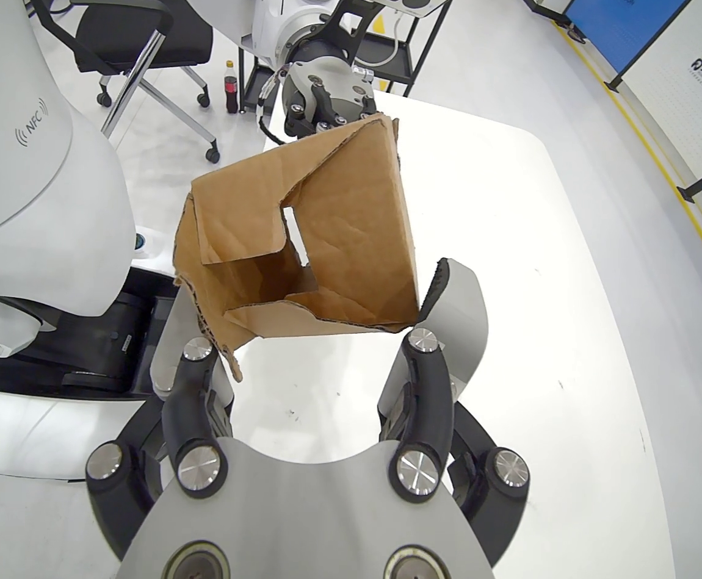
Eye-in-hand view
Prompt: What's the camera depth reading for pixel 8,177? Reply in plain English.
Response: Close to 167 mm.

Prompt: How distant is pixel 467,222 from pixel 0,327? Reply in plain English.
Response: My estimate is 616 mm.

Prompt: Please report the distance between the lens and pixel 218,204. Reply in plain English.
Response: Pixel 218,204 sits about 100 mm away.

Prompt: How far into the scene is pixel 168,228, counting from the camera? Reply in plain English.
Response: About 1020 mm from the camera.

